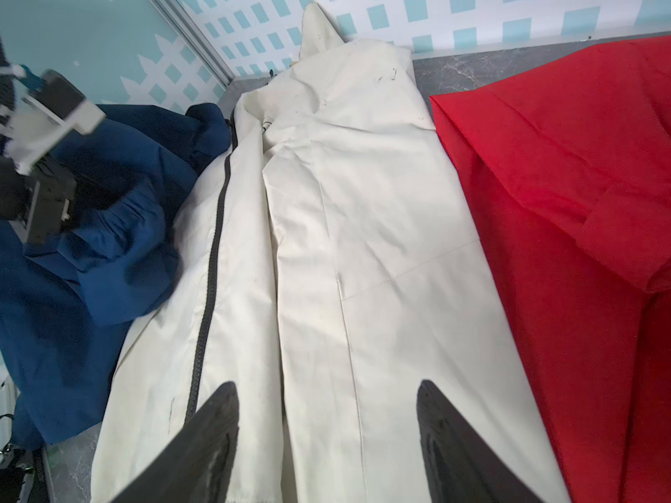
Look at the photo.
**Question:** Is the zipper at pixel (217,237) at a distance of at most 37 cm from the gripper's fingertips, in a straight line? Format: JSON
**Answer:** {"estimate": true}

**Question:** Would the fingertips undershoot the level of the beige jacket at pixel (368,218) were the gripper moved 20 cm forward along its axis? Format: JSON
**Answer:** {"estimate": false}

**Question:** Along the horizontal axis, is the gripper to the left of the beige jacket at pixel (368,218)? Format: JSON
**Answer:** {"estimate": true}

